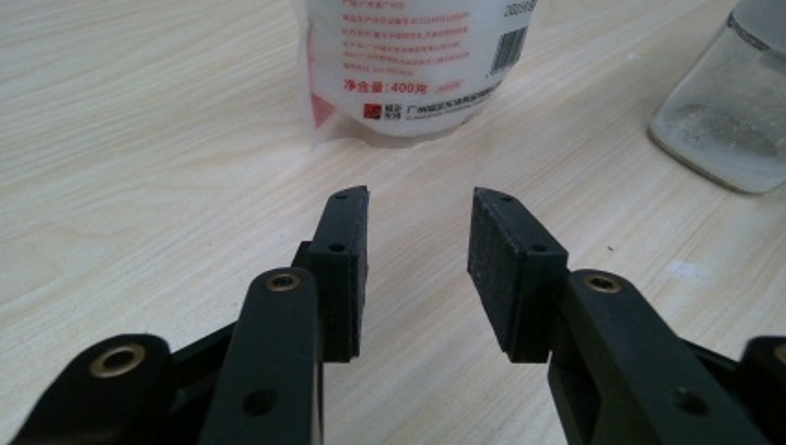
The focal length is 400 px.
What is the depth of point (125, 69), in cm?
22.7
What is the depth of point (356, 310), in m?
0.084
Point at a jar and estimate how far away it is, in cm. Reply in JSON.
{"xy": [718, 123], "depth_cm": 20.5}
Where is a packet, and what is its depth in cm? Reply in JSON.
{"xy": [405, 60], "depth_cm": 16.8}
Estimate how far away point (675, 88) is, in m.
0.216
